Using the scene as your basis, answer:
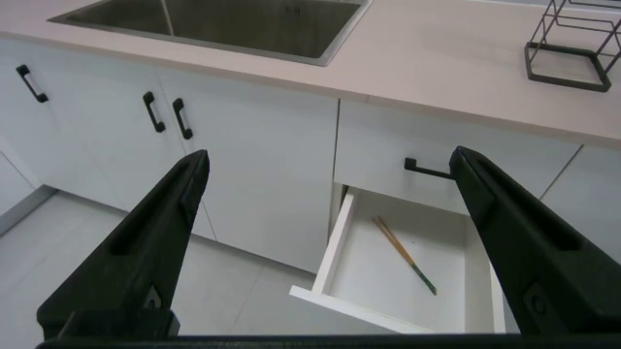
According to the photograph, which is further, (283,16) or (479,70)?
(283,16)

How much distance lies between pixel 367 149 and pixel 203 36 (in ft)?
2.467

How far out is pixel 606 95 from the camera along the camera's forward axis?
0.521 m

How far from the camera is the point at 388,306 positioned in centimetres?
68.6

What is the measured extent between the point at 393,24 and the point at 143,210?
31.28 inches

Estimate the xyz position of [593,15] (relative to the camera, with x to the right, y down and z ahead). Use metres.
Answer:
(0.734, -0.433, 0.817)

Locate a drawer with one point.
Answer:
(330, 257)

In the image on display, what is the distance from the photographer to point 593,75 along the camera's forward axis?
560mm

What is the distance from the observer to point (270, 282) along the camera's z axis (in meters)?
1.057

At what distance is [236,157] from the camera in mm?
732

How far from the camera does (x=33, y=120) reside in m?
0.916

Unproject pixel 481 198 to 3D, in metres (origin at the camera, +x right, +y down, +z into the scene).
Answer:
(0.061, 0.006, 0.112)

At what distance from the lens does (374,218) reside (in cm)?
83.2

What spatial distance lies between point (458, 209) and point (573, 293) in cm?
61.2

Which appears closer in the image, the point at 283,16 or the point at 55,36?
the point at 55,36

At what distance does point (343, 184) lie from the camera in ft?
2.247

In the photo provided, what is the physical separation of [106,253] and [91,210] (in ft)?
4.585

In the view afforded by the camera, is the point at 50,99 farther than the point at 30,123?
No
